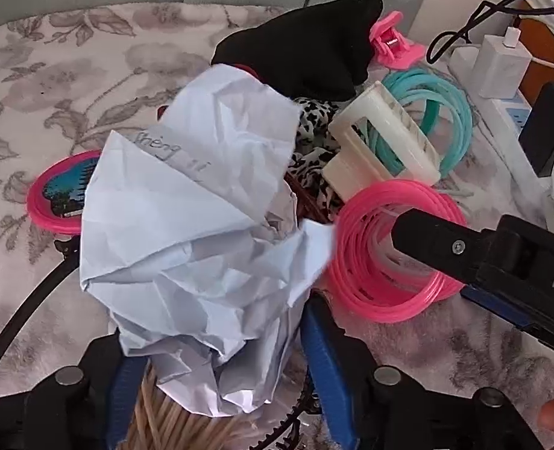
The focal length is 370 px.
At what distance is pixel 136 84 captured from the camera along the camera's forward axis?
9.05 inches

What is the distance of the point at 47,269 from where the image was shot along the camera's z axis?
0.503 feet

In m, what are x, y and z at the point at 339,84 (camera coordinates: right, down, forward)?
(0.039, -0.083, 0.207)

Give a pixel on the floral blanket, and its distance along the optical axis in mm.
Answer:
[33,111], 202 mm

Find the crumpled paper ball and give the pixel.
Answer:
(202, 243)

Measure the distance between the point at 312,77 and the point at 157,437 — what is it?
0.649 ft

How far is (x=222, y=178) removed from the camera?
9.2cm

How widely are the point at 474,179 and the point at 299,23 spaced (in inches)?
6.50

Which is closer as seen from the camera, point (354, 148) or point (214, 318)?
point (214, 318)

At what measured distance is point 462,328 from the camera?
182 mm

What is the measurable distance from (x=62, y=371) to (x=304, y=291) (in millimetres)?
65

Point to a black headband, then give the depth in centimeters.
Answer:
(27,309), 11.8 centimeters

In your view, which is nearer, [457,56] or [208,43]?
[208,43]

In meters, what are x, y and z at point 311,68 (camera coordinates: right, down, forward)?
(0.022, -0.091, 0.204)

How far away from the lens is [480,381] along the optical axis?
0.167 meters

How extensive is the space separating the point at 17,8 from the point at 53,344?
0.297 metres

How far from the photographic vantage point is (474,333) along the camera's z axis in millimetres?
181

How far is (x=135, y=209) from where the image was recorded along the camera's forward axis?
0.283ft

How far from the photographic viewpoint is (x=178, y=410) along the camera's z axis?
0.117m

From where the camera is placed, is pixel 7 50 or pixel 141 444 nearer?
pixel 141 444
